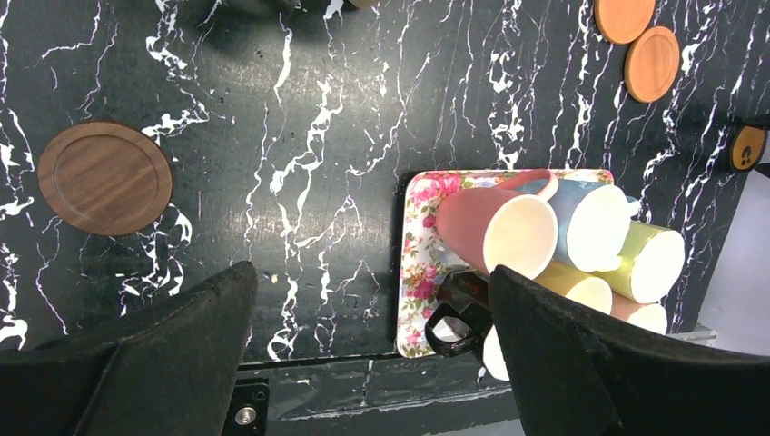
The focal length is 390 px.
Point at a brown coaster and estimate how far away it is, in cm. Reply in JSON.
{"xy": [105, 181], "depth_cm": 30.2}
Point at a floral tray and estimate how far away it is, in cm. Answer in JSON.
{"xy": [429, 259], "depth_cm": 43.7}
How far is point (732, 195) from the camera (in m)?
0.634
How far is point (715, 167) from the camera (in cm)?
59.9
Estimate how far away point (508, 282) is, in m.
0.128
